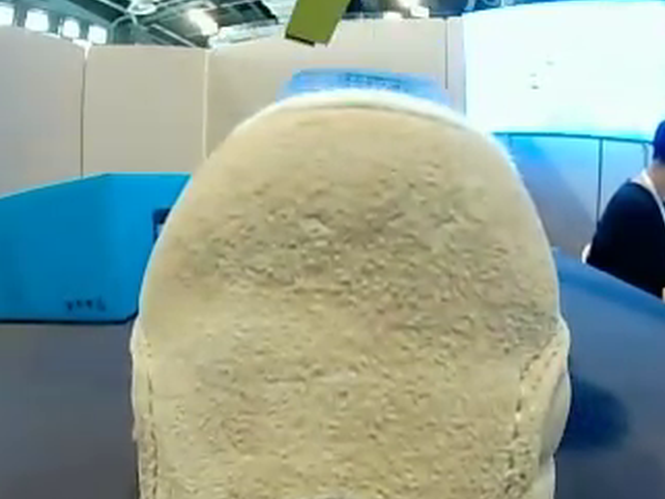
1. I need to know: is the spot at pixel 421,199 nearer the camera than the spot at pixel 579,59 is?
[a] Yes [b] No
[a] Yes
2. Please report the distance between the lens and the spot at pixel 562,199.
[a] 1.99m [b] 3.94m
[a] 1.99m
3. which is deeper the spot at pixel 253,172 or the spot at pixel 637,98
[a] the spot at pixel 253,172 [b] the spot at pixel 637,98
[b] the spot at pixel 637,98
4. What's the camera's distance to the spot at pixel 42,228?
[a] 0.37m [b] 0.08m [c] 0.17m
[a] 0.37m
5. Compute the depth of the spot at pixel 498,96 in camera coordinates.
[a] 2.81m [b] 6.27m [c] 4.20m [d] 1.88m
[d] 1.88m
